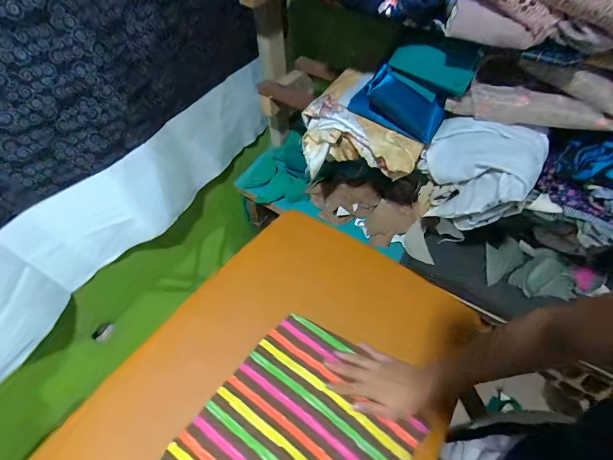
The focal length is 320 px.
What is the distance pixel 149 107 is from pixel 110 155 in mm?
123

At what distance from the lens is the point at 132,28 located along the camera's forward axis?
0.56 metres

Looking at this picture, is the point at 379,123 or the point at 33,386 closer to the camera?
the point at 379,123

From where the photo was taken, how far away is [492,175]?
520 millimetres

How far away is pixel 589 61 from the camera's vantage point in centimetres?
43.7

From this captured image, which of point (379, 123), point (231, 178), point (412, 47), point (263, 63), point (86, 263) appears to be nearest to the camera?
point (412, 47)

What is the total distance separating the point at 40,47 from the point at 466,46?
621 mm

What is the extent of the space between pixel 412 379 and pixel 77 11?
2.455ft

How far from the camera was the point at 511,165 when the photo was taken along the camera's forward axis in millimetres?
508

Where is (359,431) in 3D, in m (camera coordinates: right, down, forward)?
(0.078, 0.299, 0.480)

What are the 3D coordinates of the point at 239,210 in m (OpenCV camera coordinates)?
(-0.244, -0.071, 1.189)

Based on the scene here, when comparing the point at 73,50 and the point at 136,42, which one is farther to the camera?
the point at 136,42

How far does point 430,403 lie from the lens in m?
0.47

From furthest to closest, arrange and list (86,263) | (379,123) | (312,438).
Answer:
(86,263), (379,123), (312,438)

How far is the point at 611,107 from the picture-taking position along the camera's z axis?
466mm

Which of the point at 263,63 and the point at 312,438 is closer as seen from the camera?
the point at 312,438

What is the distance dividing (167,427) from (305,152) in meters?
0.66

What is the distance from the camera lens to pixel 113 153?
0.63 metres

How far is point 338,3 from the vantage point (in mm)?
496

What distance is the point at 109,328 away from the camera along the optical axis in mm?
902

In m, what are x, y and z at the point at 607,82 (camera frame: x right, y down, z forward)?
(0.429, -0.211, 0.462)

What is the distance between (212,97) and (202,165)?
0.19 m

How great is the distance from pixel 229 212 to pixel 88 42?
71.8 centimetres
